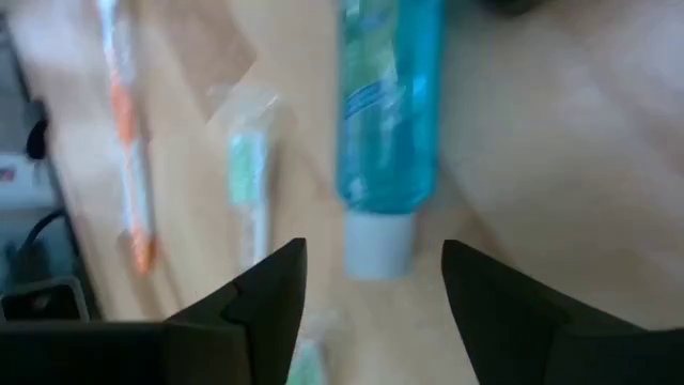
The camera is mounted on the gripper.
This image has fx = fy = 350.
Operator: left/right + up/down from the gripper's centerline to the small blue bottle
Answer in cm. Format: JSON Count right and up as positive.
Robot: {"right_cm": 0.2, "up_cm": 6.4}
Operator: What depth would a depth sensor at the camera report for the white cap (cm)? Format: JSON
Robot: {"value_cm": 10.2}
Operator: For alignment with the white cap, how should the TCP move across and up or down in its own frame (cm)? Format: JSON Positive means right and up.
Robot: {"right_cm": 0.0, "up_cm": 0.6}
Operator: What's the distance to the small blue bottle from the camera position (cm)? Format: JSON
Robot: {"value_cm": 8.8}
